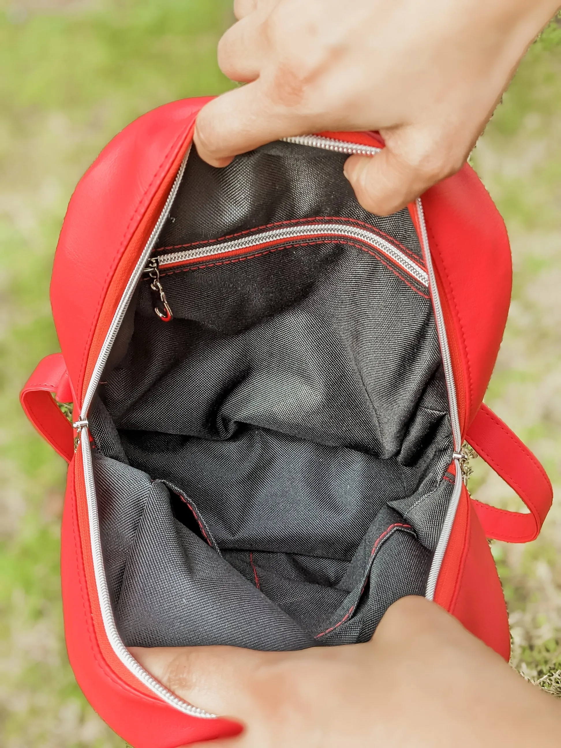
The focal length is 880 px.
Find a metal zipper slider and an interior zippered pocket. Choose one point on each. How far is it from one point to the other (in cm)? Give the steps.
Metal zipper slider: pixel (158, 290), depth ≈ 48.3 cm
Interior zippered pocket: pixel (281, 241), depth ≈ 48.2 cm
Offset across the image ≈ 7.2 cm
Depth offset = 48.3 − 48.2 = 0.1 cm
Total distance = √(offset across the image² + depth offset²) = √(7.2² + 0.1²) = 7.2 cm
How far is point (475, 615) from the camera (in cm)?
43.7
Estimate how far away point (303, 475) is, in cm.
57.8
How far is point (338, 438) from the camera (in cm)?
56.8
